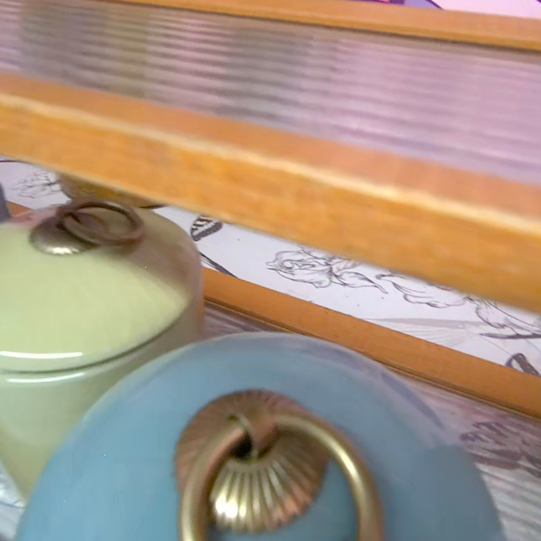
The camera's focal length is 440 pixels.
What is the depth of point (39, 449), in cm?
12.9
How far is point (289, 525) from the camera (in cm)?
6.0
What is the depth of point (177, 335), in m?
0.128
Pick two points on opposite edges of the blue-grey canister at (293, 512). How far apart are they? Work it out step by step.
Real size ≈ 7.8 cm
Endpoints: (24, 512), (497, 512)
Size in pixels = 497 - 24 = 473 px
